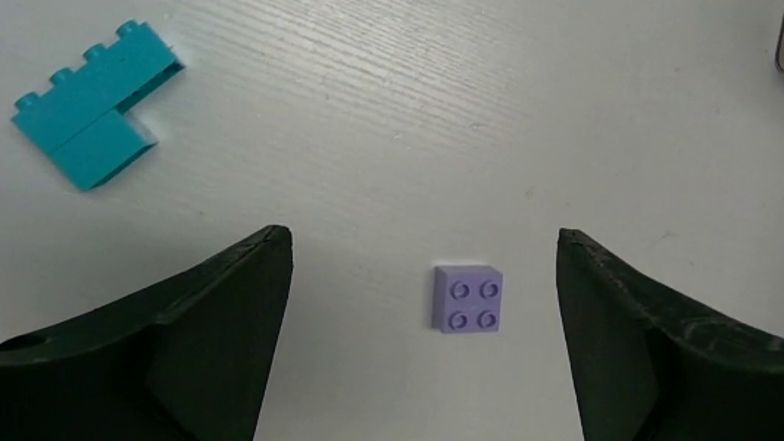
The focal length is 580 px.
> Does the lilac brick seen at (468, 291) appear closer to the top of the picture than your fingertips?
No.
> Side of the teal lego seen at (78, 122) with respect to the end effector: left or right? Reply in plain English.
The lateral correction needed for the teal lego seen at (78, 122) is to the left.
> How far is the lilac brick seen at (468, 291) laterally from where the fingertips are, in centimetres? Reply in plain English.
The side offset from the fingertips to the lilac brick seen at (468, 291) works out to 1.8 cm to the right.
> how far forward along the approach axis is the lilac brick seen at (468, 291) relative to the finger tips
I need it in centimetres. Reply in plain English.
Depth-wise, along the approach, the lilac brick seen at (468, 291) lies in front of the fingers by 6.0 cm.
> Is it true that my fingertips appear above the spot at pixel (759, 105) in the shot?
No.
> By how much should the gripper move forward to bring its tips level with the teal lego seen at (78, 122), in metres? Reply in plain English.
The along-axis distance from the fingertips to the teal lego seen at (78, 122) works out to 0.079 m.
